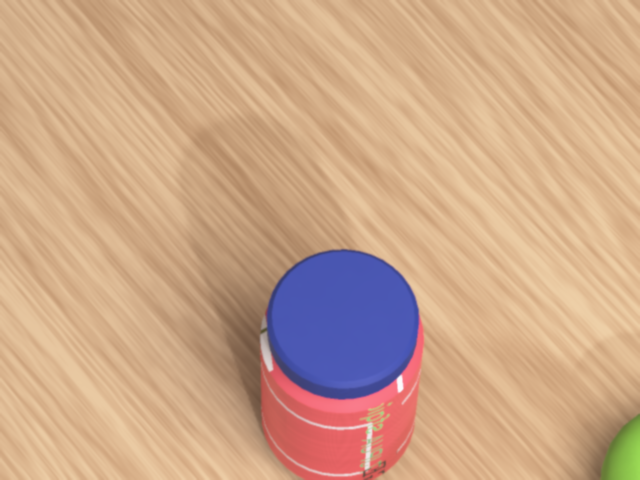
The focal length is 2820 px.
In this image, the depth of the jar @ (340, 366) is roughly 1053 mm.
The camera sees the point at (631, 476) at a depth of 1091 mm.
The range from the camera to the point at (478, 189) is 1203 mm.
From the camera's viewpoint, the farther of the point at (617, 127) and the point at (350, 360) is the point at (617, 127).
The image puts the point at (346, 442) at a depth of 1094 mm.
